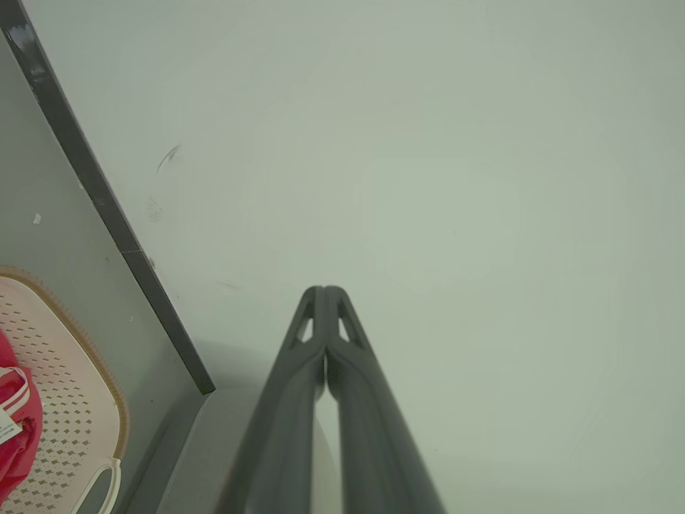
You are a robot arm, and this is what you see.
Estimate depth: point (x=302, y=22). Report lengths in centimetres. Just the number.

40.3

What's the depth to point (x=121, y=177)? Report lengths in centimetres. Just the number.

54.5

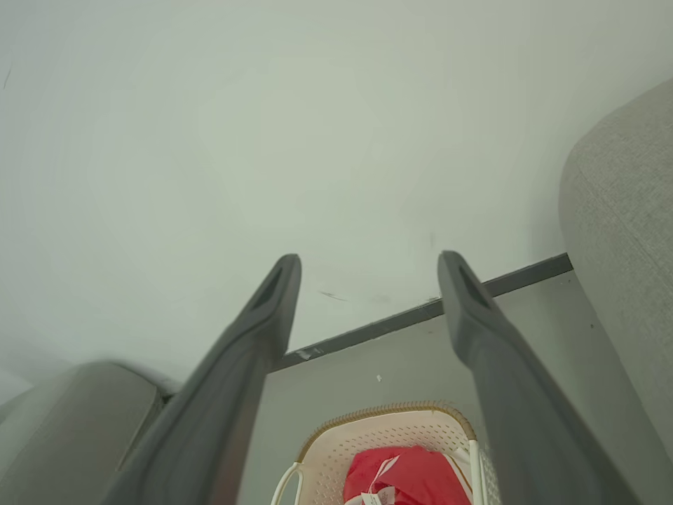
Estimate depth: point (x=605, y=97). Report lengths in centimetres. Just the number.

41.7

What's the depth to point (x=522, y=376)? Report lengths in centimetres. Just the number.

6.6

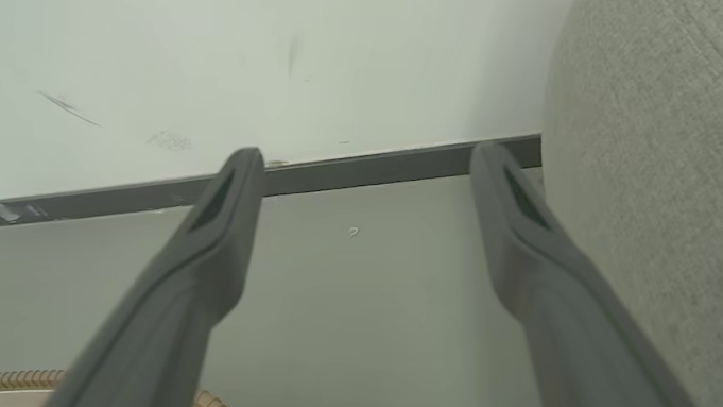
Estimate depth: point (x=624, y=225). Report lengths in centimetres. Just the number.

20.7

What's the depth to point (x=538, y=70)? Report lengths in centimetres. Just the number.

45.5

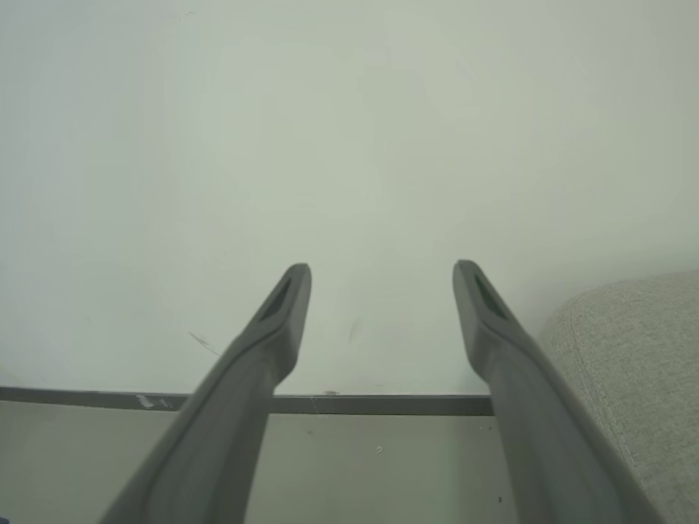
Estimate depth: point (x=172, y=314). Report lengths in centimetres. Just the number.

55.7

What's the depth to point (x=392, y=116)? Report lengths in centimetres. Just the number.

33.7

